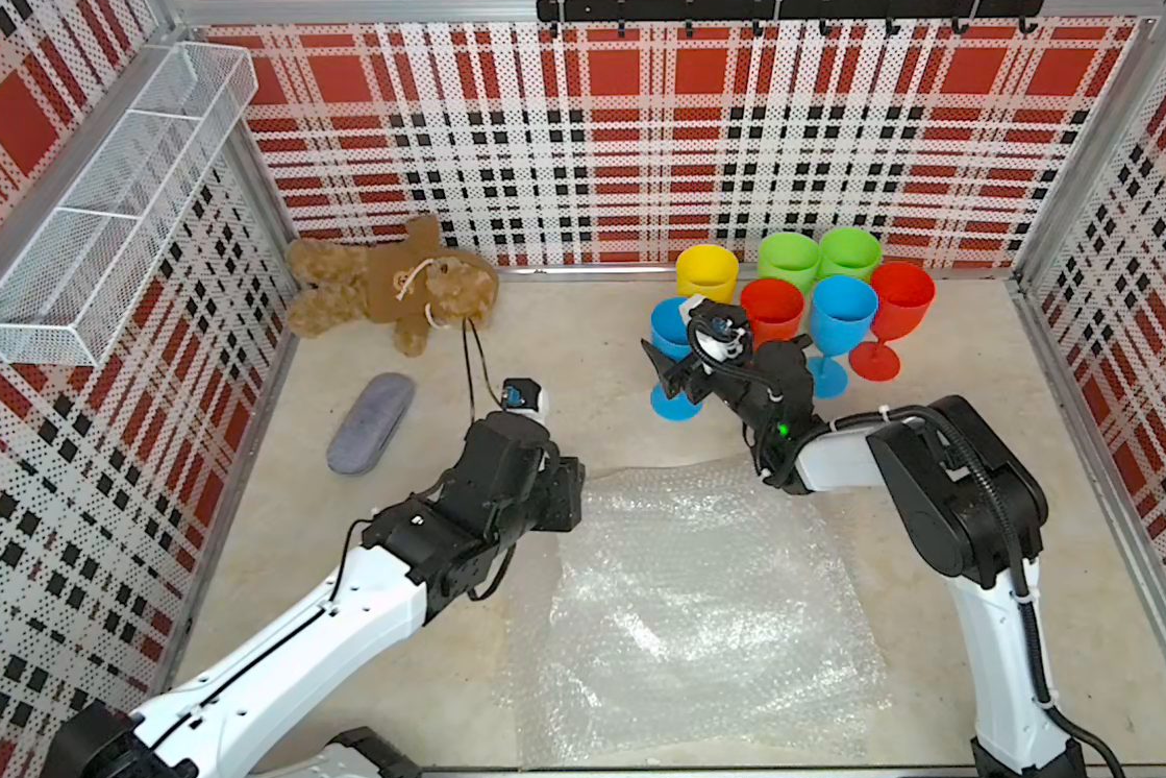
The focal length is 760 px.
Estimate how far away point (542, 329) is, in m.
1.180
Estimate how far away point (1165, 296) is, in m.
0.963
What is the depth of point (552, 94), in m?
1.035
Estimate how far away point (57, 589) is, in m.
0.749
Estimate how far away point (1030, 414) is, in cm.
107.9
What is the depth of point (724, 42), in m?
0.979
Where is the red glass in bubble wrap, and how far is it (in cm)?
(901, 296), 98.9 cm
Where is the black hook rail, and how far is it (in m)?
(963, 7), 0.904 m
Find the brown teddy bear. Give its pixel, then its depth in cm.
(418, 286), 111.6 cm
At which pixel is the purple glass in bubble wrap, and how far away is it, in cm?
(375, 411), 103.5 cm
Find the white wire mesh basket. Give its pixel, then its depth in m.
(66, 302), 0.696 m
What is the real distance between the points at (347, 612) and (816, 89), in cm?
86.2
